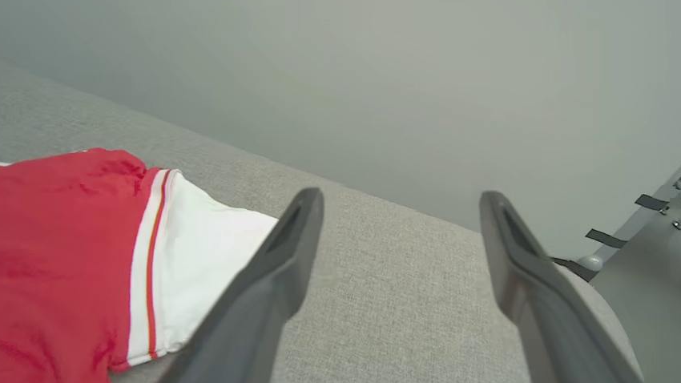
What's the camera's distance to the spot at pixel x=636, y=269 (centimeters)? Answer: 119.5 centimeters
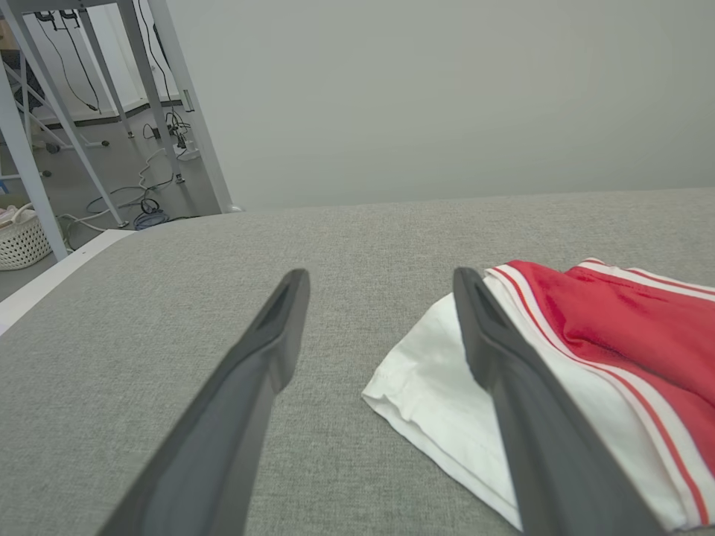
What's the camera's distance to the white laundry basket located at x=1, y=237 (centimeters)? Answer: 101.0 centimeters
